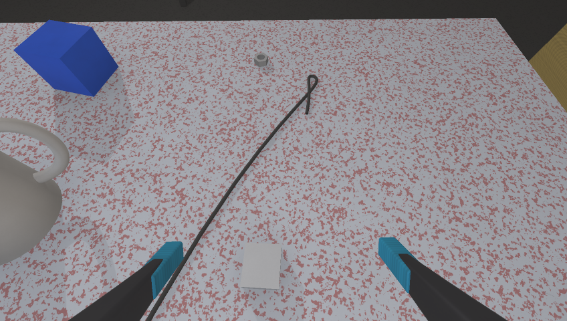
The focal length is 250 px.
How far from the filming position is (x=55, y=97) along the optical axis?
29.7cm

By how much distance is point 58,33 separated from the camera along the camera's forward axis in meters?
0.27

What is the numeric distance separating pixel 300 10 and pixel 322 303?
1881 mm

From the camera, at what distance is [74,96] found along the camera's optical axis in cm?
29.8

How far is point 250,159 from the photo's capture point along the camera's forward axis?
10.02 inches

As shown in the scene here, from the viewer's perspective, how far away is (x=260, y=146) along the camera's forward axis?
26.6 centimetres

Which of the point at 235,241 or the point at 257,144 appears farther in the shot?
the point at 257,144

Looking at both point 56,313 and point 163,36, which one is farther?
point 163,36

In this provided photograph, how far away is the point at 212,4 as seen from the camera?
1.73m

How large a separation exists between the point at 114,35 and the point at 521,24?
231.1 centimetres

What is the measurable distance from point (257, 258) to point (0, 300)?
199mm

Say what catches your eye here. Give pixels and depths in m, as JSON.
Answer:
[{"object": "block", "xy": [261, 266], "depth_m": 0.193}, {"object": "nut", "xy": [261, 59], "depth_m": 0.320}]

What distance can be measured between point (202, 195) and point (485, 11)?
91.31 inches

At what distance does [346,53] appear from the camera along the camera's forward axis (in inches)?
13.42

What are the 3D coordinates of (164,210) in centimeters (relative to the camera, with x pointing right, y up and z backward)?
(-10.9, -4.5, -23.1)

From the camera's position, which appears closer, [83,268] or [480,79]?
[83,268]

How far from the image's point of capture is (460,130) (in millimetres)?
278

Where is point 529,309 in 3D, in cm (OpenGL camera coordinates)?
(18.9, -11.4, -19.4)
